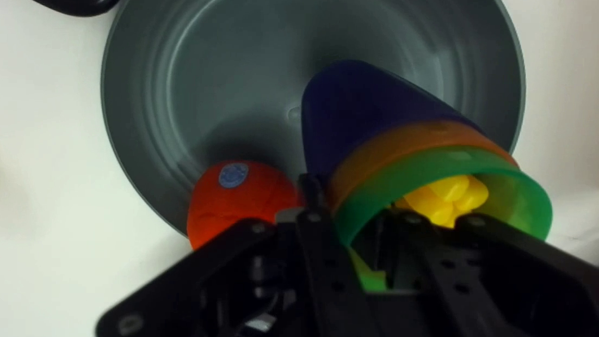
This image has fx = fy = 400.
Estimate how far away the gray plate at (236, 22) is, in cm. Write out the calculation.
Actual span: about 23.1 cm
Edge pixels: (104, 111), (503, 9)
Apparent span = sqrt((503 - 104)^2 + (111 - 9)^2) = 412 px
Distance = focal length * actual span / apparent span = 400 * 23.1 / 412 = 22.4 cm
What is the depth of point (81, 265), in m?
0.416
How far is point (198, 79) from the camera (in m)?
0.263
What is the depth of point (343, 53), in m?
0.243
